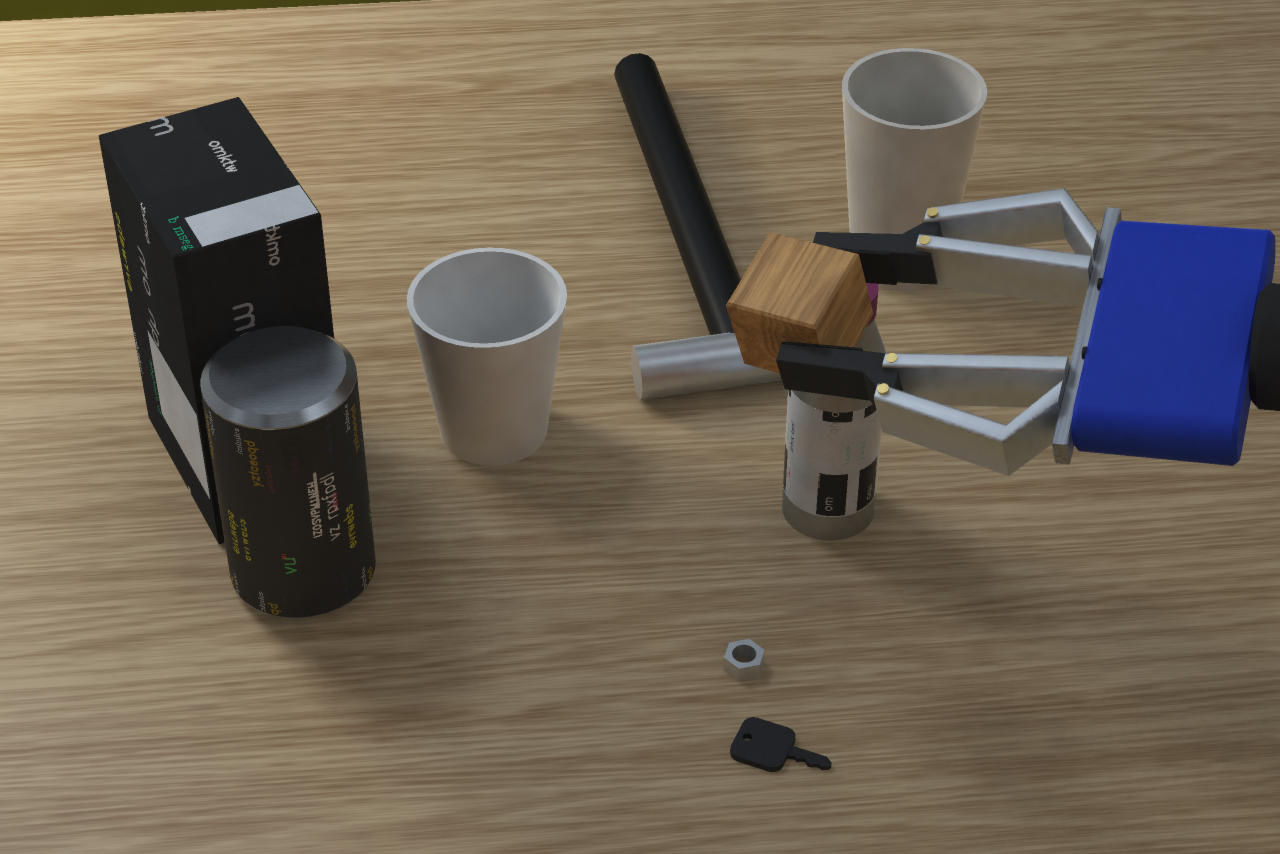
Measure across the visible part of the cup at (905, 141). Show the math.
Real span ≈ 6.4 cm
Edges: (845, 141), (975, 141)
Span in pixels = 975 - 845 = 130 px
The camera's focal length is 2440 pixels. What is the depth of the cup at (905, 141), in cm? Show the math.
Distance = focal length * real span / span in pixels = 2440 * 6.4 / 130 = 120.1 cm
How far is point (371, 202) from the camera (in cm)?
132.6
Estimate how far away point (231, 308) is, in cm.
104.6
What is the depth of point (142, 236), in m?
1.062
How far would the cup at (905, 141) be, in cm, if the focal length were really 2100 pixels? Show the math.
Distance = focal length * real span / span in pixels = 2100 * 6.4 / 130 = 103.4 cm
